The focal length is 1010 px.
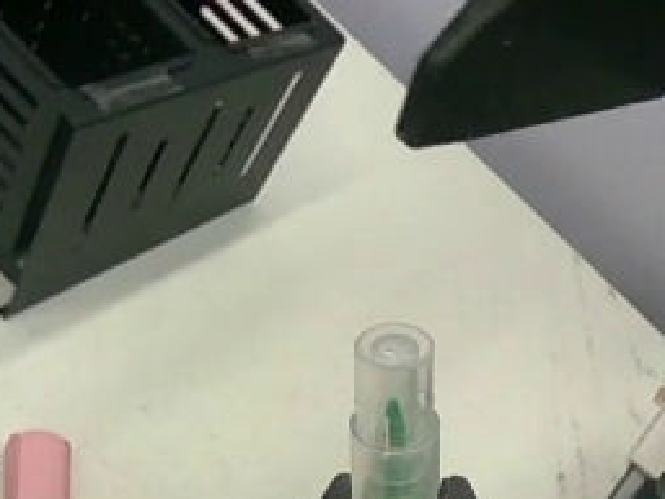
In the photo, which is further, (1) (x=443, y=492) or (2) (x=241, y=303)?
(2) (x=241, y=303)

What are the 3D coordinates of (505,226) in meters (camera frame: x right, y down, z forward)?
(0.129, -0.017, 0.749)

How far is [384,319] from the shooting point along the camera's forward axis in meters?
0.621

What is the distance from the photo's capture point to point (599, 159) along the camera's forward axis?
0.782 m

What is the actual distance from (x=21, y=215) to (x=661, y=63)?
357 mm

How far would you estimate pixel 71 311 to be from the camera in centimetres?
52.2

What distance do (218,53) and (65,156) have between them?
0.097 meters

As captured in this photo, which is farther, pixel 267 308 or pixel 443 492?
pixel 267 308

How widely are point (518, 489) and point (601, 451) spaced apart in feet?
0.277

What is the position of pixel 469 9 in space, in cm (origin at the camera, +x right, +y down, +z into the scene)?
(1.9, -3.2, 14.0)

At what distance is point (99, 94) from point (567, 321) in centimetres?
39.1

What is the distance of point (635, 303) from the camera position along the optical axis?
79.8cm

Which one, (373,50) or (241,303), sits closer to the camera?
(241,303)

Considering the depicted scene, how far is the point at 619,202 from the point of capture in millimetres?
781

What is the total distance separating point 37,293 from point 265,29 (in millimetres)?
190

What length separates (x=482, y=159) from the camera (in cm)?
83.9

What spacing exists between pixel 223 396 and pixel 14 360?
0.103m

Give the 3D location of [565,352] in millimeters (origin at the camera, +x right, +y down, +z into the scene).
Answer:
(160, 71, 678)

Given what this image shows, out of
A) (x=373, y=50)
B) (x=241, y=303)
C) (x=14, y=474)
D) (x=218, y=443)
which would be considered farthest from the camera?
(x=373, y=50)

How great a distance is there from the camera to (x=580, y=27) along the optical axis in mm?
155

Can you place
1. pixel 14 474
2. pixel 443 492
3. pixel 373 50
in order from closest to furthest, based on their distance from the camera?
pixel 443 492
pixel 14 474
pixel 373 50

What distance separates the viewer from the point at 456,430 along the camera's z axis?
1.916ft

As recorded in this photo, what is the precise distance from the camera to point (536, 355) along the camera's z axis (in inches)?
26.16
